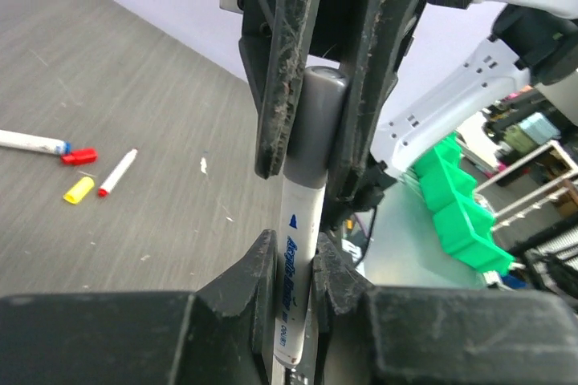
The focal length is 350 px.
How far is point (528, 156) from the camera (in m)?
3.147
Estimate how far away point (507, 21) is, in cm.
38.4
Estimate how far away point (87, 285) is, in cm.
30.9
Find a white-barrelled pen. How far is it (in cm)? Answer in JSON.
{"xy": [298, 257], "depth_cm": 10.9}
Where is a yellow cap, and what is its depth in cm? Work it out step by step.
Pixel: (79, 189)
Edge pixels: (68, 201), (91, 178)
Apparent span = sqrt((91 - 68)**2 + (201 - 178)**2) = 33 px
Actual span ~ 3.2 cm
Depth = focal length * actual span / apparent span = 350 * 3.2 / 33 = 33.9 cm
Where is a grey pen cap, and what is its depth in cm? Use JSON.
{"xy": [311, 127], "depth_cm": 8.4}
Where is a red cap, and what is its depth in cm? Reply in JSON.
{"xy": [79, 155], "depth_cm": 36.8}
